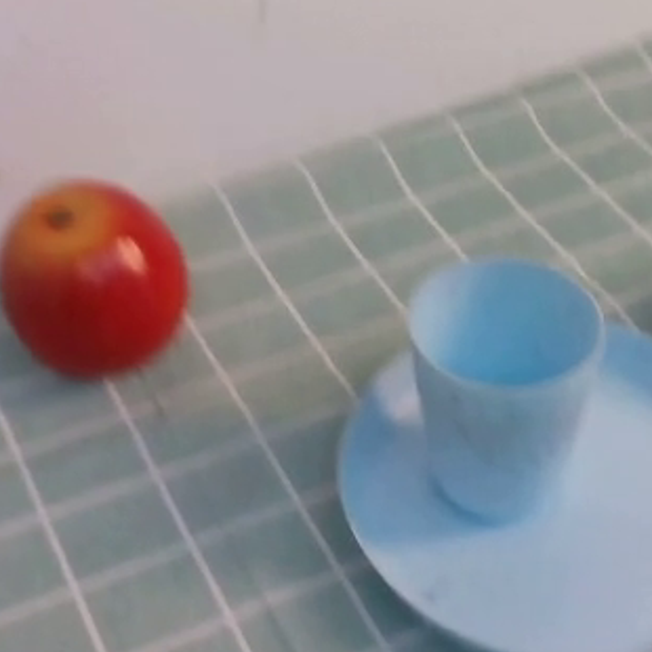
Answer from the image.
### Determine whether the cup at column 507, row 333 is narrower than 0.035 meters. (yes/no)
No.

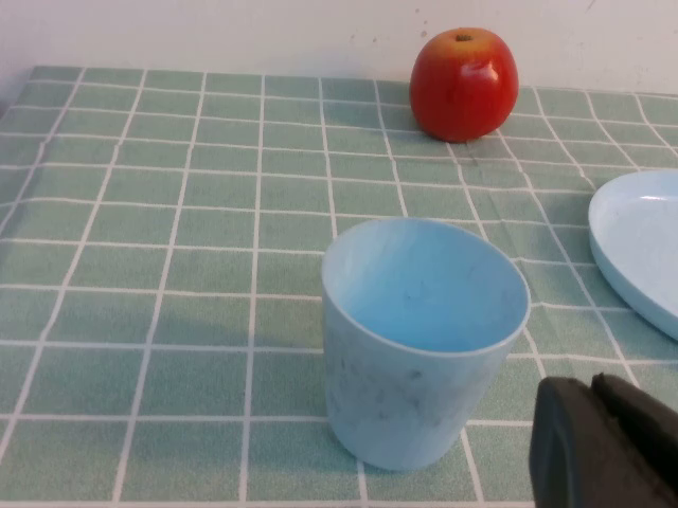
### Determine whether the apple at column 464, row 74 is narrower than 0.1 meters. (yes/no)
Yes.

